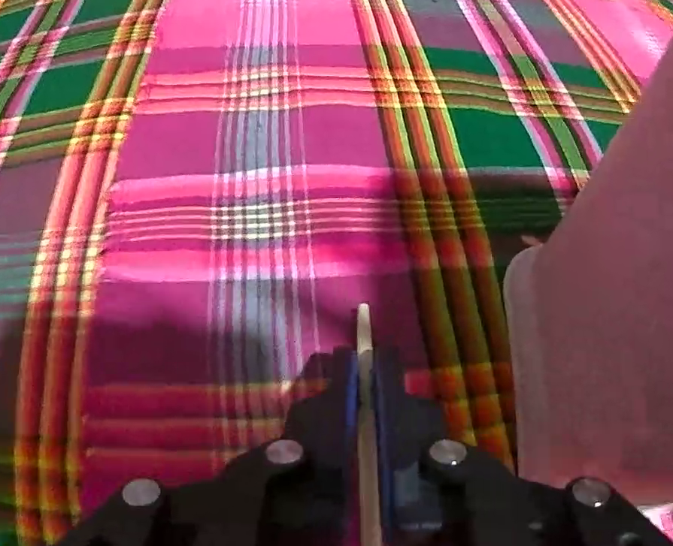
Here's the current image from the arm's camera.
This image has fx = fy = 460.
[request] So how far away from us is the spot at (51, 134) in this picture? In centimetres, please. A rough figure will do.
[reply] 16
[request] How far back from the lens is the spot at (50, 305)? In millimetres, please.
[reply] 132
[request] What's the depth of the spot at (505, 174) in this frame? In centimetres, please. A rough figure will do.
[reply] 17
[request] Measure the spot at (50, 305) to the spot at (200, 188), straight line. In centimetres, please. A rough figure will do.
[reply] 7
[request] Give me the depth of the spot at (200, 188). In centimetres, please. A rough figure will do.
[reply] 16
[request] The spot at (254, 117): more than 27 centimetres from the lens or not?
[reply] no
